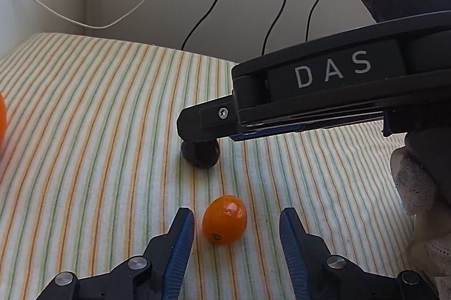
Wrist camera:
The small orange fruit at (224,220): how wide? Roughly is fine.
Answer: Roughly 1 in.
Length of the straight line joining the striped cloth at (84,138) and the small orange fruit at (224,220)? Roughly is fine.
Answer: Roughly 4 in.
